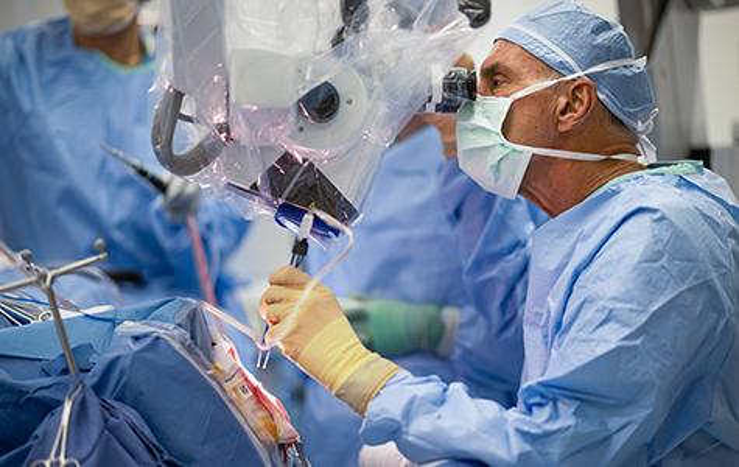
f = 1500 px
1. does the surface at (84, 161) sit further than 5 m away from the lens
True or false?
False
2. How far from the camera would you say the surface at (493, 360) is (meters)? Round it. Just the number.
2.1
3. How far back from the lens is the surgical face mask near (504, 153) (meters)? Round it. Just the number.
1.7
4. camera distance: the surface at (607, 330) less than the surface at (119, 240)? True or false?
True
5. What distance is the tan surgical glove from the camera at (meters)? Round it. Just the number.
1.6
